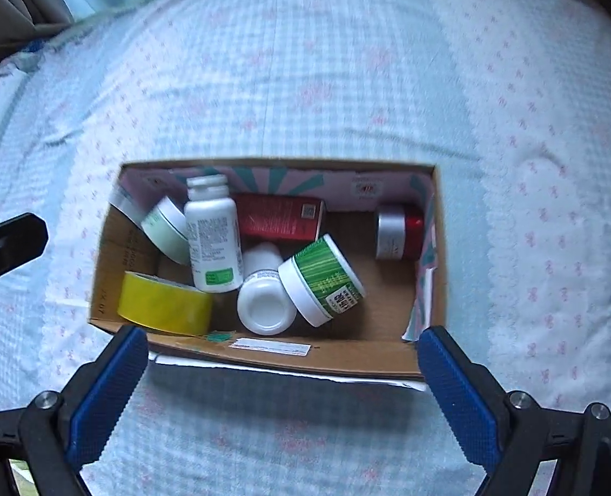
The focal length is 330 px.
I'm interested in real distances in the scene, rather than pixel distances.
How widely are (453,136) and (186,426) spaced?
44.7cm

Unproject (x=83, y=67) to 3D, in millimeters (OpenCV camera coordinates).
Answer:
(-464, -383, 507)

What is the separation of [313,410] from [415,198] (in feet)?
0.74

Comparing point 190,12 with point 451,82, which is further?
point 190,12

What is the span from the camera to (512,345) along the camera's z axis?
28.5 cm

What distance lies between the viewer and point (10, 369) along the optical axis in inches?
14.58

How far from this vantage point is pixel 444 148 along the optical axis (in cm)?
34.2

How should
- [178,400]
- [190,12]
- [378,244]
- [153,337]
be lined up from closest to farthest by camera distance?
[153,337] → [378,244] → [178,400] → [190,12]

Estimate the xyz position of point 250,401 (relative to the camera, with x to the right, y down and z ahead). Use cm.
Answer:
(-5.4, 15.9, 31.4)

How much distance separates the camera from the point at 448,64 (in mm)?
364

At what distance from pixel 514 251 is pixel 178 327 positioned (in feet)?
1.13

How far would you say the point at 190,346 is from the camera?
24.3 centimetres

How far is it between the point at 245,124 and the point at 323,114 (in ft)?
0.33

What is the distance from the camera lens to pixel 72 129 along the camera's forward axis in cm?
46.1

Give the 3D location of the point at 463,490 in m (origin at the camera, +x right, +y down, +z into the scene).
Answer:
(0.172, 0.255, 0.248)

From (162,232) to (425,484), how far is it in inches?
14.61

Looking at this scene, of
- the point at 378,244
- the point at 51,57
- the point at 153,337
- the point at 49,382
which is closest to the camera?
the point at 153,337

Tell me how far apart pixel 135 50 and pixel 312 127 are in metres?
0.41

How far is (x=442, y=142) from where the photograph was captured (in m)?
0.34

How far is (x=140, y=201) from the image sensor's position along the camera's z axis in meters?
0.33

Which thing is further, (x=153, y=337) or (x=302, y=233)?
(x=302, y=233)

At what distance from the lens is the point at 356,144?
1.184 feet

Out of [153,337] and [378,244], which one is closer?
[153,337]
